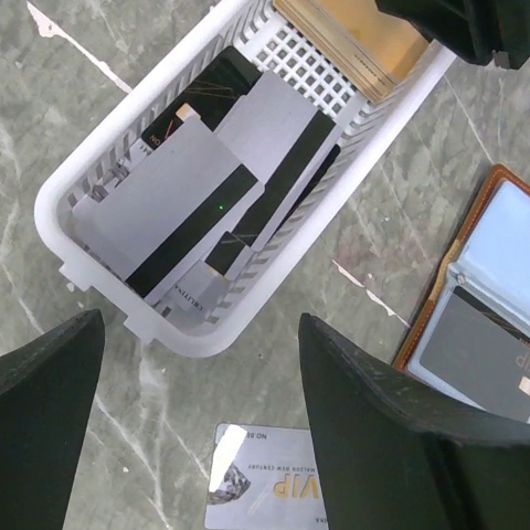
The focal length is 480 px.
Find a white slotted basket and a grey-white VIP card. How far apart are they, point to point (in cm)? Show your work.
White slotted basket: pixel (245, 24), depth ≈ 26.6 cm
Grey-white VIP card: pixel (264, 486), depth ≈ 25.4 cm
Difference across the image ≈ 25.3 cm
Depth difference = 26.6 - 25.4 = 1.2 cm
Distance = sqrt(difference across the image^2 + depth difference^2) = sqrt(25.3^2 + 1.2^2) = 25.3 cm
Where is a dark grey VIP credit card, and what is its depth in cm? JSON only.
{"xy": [483, 356], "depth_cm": 28.2}
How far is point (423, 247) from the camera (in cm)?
29.1
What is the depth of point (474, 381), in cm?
28.0
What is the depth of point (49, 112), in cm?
24.3
